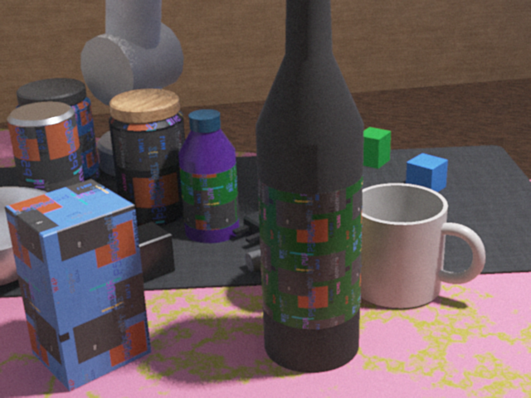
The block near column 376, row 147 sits 934 millimeters from the camera.
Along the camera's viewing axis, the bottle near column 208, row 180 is 762 millimeters out.
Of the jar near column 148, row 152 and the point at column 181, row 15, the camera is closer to the jar near column 148, row 152.
